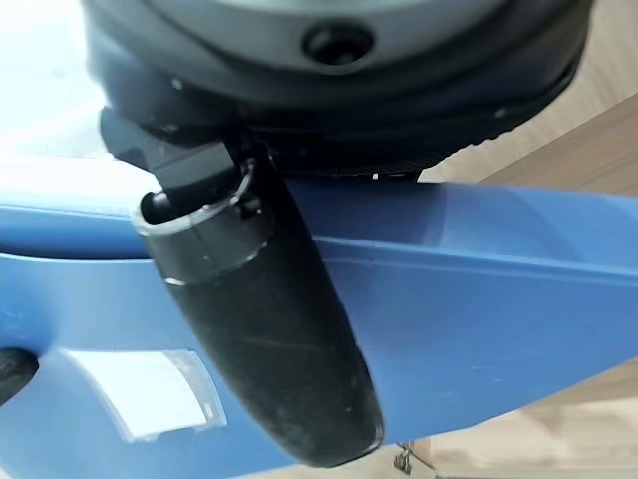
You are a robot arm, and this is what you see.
Can you tell how far pixel 50,188 is from the camera? Reply in plain English.
Answer:
About 94 millimetres from the camera.
what depth is pixel 68,459 at
Reply in plain English.
Answer:
Pixel 68,459 sits about 181 millimetres away.
How far is pixel 607,327 located from pixel 50,188? Reply in plain English.
Answer:
Around 186 millimetres, point to point.
Which sits closer to the camera, pixel 180,320 or pixel 84,214, in this frame? Reply in plain English.
Answer:
Pixel 84,214, I think.
